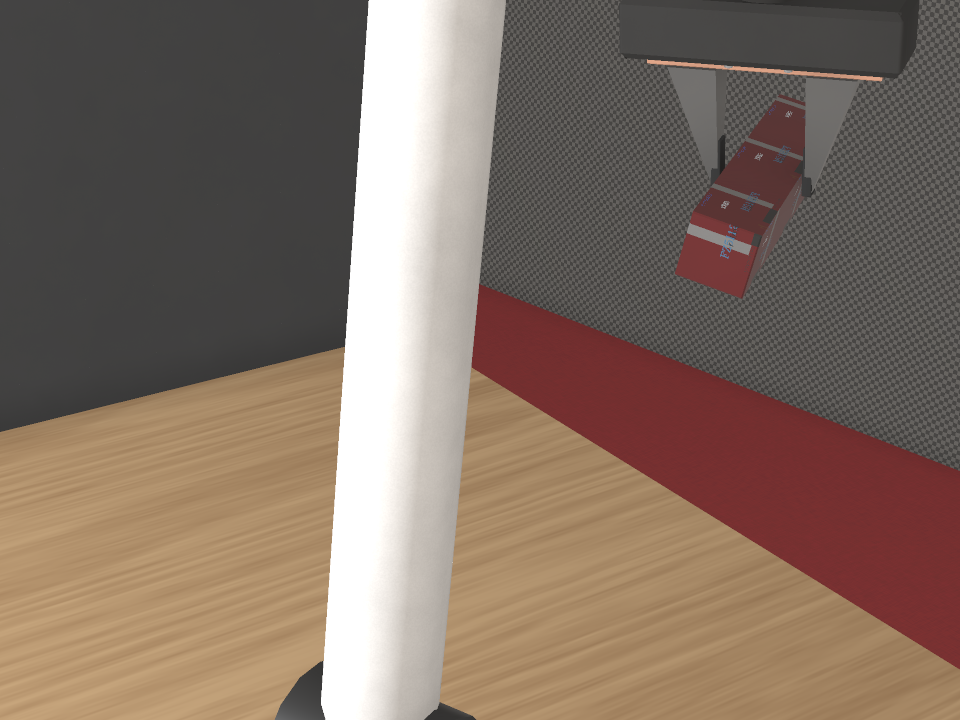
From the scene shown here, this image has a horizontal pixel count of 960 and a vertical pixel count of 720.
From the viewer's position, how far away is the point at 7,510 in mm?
1183

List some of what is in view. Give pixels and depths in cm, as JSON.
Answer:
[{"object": "box", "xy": [748, 204], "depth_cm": 96.8}]

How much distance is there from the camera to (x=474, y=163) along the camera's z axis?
0.695 m

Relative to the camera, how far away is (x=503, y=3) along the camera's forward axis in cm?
68.3

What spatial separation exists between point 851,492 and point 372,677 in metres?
2.417

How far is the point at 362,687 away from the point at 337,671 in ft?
0.046

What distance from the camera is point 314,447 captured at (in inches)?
50.56

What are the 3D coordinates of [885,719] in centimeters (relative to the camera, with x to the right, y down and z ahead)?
(23.3, 20.6, 100.9)

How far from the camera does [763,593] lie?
1.128 m

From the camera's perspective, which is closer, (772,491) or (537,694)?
(537,694)

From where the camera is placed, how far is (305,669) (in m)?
1.030

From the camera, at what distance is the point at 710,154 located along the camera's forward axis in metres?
1.031

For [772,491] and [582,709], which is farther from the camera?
[772,491]

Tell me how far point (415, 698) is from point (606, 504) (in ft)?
1.531

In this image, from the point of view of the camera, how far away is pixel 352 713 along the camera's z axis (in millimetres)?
776

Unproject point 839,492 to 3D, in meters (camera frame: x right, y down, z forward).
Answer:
(0.630, 0.232, 3.077)

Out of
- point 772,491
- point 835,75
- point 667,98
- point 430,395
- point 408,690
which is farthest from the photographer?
point 667,98

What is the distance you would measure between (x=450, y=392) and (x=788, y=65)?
0.351 m
